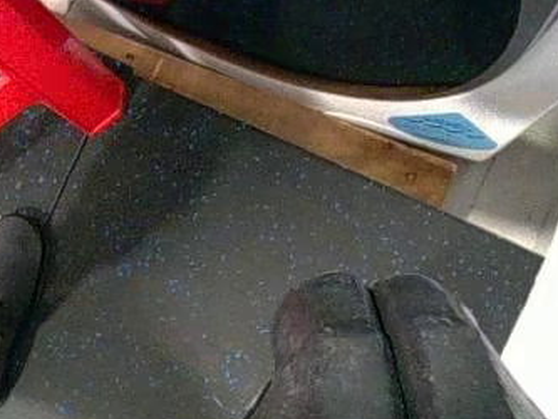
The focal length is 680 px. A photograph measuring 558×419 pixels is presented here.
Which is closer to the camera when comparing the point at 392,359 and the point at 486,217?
the point at 392,359

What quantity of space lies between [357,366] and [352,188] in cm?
60.1

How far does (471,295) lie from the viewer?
63.5 centimetres

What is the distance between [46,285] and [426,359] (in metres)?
0.652

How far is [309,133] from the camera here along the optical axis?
72.3cm

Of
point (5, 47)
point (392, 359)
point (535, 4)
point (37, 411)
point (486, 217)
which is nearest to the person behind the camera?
point (392, 359)

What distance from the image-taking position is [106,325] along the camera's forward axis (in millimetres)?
655

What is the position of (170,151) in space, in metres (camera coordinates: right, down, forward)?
(-0.109, -0.057, 0.682)

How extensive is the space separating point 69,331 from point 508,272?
0.428 metres

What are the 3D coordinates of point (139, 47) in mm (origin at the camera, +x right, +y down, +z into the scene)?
(-154, -177, 759)

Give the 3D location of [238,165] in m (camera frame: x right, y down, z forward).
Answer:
(-0.040, -0.043, 0.674)

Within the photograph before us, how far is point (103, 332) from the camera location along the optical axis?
2.145 feet

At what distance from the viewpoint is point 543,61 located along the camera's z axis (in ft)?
1.436

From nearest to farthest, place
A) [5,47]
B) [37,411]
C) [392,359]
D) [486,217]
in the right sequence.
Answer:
[392,359], [5,47], [37,411], [486,217]

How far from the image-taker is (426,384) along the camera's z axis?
6.4 cm

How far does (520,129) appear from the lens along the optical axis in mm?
587

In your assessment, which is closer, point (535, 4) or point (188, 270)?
point (535, 4)

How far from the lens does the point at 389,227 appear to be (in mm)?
653

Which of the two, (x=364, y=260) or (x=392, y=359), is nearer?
(x=392, y=359)

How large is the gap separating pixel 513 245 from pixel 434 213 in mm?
79

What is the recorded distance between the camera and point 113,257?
66.6cm

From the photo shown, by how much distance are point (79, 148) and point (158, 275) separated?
0.509 ft

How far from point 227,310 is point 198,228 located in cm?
8.6
